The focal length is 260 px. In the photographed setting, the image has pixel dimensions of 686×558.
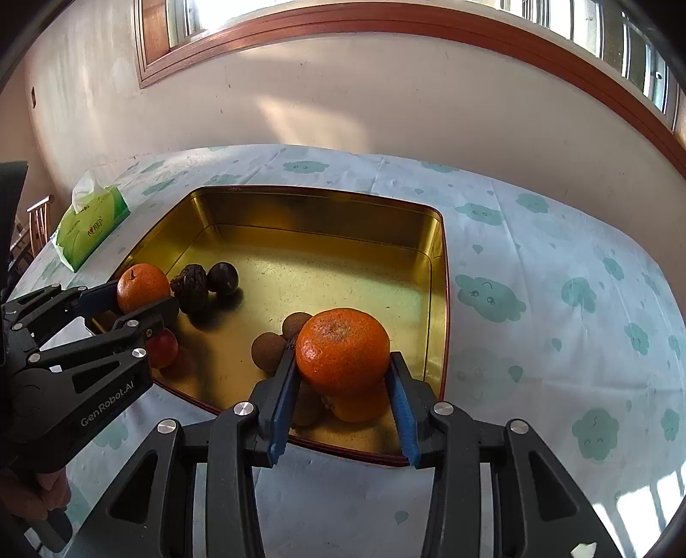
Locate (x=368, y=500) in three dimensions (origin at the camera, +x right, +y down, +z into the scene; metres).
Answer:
(0.014, 0.111, 0.108)

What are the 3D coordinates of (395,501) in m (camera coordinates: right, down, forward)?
(0.029, 0.113, 0.107)

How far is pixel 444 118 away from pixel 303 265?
399mm

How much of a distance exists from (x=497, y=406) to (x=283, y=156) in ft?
1.373

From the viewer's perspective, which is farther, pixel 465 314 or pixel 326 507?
pixel 465 314

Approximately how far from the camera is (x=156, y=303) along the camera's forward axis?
0.434 ft

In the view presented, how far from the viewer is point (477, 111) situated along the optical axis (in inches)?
13.54

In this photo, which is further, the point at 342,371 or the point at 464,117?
the point at 464,117

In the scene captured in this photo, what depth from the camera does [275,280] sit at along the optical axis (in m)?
0.209

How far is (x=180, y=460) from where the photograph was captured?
5.6 centimetres

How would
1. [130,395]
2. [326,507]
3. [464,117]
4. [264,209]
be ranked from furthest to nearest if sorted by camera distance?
[464,117] > [264,209] > [326,507] > [130,395]

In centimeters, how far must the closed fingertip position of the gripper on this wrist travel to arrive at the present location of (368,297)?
7.7

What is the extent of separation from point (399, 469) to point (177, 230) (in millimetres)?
265

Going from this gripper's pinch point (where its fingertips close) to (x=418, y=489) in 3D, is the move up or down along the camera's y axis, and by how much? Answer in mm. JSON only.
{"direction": "down", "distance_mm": 72}

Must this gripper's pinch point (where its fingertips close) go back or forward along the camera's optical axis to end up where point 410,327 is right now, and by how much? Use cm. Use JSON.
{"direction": "forward", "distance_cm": 5.0}

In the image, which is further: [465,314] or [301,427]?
[465,314]

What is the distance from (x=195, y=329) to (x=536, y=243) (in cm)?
35.2

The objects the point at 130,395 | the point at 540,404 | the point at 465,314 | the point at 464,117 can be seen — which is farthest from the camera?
the point at 464,117

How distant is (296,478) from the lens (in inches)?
4.60

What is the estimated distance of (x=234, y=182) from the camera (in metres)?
0.327

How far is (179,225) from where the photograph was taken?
0.216 m

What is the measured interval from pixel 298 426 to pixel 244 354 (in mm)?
61

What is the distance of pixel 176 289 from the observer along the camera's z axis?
0.167 meters

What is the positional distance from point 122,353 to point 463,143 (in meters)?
0.545

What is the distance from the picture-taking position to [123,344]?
0.093m

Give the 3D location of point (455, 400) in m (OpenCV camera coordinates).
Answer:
(0.071, 0.067, 0.143)

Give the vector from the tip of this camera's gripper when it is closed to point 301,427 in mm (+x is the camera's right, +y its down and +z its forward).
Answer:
(-24, 41, 7)
